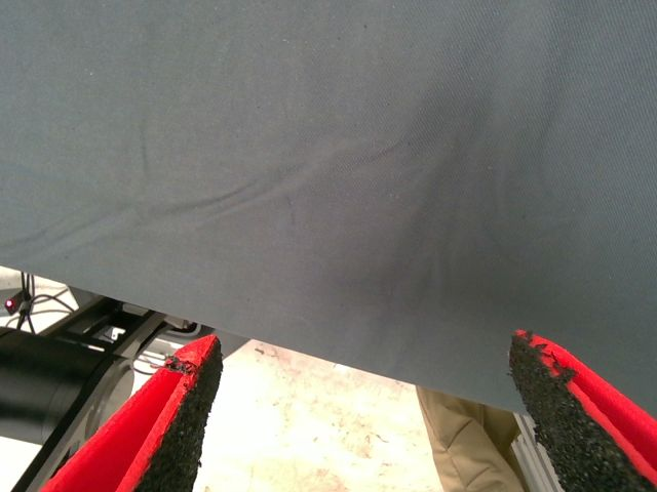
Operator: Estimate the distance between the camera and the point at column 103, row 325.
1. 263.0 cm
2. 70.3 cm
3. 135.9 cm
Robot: 2. 70.3 cm
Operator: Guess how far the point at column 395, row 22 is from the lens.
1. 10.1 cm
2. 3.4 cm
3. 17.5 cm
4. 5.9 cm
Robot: 3. 17.5 cm
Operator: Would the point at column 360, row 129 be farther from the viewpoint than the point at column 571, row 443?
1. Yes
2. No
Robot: 1. Yes
